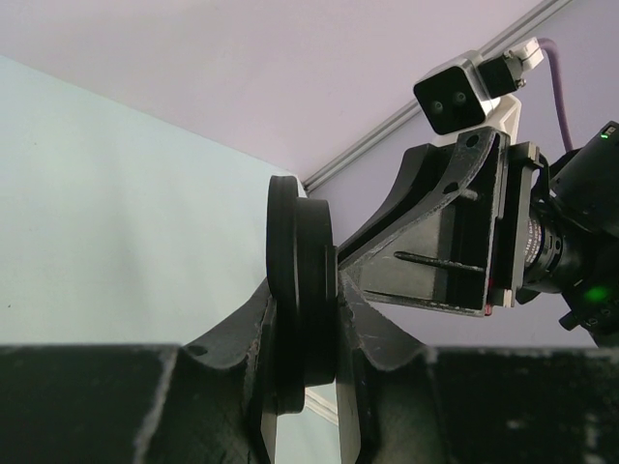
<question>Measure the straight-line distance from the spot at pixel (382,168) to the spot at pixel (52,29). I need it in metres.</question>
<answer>~0.721 metres</answer>
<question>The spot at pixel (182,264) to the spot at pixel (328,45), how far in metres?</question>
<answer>~0.459 metres</answer>
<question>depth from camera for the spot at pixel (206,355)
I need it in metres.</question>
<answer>~0.070 metres</answer>
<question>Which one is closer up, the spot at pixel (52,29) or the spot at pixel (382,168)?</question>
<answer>the spot at pixel (52,29)</answer>
